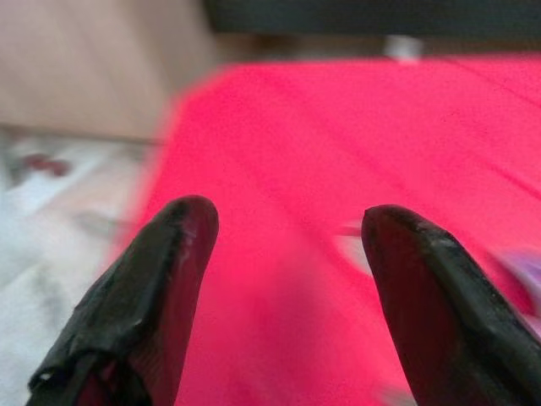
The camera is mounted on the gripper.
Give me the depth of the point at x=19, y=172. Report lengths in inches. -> I'd say 33.4 in.
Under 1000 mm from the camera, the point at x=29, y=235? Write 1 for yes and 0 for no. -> 1
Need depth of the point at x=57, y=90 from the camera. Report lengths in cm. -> Estimated at 68.0 cm.
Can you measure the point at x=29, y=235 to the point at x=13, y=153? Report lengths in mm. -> Roughly 267 mm.
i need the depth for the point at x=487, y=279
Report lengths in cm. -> The depth is 6.1 cm.
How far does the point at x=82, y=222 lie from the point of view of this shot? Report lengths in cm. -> The camera is 75.4 cm from the point at x=82, y=222.
